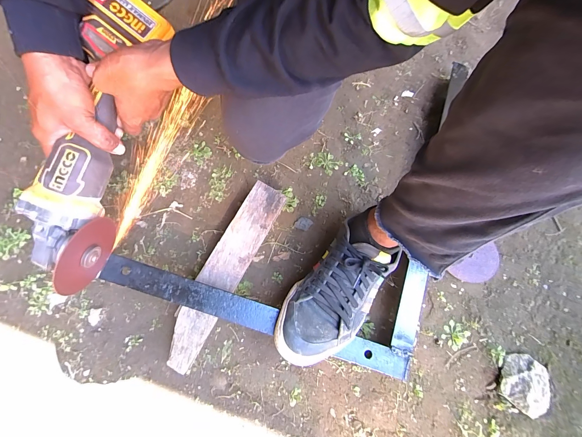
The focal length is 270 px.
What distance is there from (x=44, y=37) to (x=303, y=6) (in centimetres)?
27.1

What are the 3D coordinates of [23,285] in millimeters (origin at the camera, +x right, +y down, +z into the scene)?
(-472, 118, 485)

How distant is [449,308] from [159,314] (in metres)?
0.501

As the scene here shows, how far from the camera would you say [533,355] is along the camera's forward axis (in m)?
0.442

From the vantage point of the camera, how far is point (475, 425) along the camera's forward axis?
418mm

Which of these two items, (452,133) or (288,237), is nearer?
(452,133)

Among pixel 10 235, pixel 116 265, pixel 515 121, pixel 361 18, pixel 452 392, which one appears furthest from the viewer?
pixel 10 235

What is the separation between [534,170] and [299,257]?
14.53 inches

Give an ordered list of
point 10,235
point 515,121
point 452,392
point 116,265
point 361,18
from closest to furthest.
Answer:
point 515,121
point 361,18
point 116,265
point 452,392
point 10,235

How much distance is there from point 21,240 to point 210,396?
45.1 cm

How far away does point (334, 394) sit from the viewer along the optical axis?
1.440 feet

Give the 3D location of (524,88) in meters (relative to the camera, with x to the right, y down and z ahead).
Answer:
(0.141, -0.078, 0.166)

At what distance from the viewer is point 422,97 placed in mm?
599

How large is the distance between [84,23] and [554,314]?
2.655 ft

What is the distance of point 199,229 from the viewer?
520mm

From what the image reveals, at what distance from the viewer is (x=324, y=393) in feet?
1.447

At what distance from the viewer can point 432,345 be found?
17.97 inches

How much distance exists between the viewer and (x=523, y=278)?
0.491m

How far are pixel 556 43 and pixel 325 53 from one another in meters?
0.160

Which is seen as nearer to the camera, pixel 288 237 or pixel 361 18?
pixel 361 18

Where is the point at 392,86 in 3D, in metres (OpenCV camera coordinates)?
(0.224, -0.291, 0.605)

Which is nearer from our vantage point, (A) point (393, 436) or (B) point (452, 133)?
(B) point (452, 133)

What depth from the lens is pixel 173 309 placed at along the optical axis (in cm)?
48.0
